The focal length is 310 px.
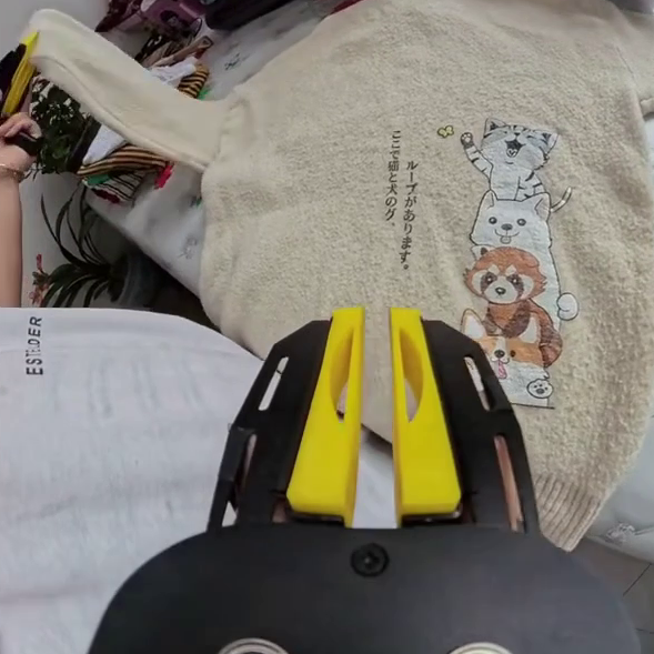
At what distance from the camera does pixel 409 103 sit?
34.0cm

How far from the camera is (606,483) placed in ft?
0.588

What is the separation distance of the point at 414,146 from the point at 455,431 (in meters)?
0.354

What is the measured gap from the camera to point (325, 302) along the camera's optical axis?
0.353m

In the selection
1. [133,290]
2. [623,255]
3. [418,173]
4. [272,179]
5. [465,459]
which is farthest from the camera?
[133,290]

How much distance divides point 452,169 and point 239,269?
0.307 m

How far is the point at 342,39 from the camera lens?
0.426 metres

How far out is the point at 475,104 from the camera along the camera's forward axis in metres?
0.287

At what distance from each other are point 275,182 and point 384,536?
0.445 meters

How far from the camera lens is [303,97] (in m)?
0.443

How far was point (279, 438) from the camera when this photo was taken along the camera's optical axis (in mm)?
75

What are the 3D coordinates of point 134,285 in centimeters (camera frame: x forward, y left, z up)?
(141.4, 97.3, 19.7)

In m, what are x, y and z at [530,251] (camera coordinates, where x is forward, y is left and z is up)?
(0.245, -0.187, 0.070)

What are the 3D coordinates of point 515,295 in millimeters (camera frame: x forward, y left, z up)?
(250, -171, 28)

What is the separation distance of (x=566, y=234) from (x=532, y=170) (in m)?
0.077

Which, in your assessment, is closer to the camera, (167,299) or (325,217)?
(325,217)

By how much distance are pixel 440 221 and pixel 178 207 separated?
0.547 m

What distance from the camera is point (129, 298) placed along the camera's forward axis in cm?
141.5

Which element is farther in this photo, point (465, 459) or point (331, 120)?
point (331, 120)

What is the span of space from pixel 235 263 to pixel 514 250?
359 millimetres

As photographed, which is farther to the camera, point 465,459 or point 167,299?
point 167,299

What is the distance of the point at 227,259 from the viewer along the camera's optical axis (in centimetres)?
44.8

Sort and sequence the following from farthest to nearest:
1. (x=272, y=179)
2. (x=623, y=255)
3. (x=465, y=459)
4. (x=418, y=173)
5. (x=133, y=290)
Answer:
(x=133, y=290), (x=272, y=179), (x=418, y=173), (x=623, y=255), (x=465, y=459)
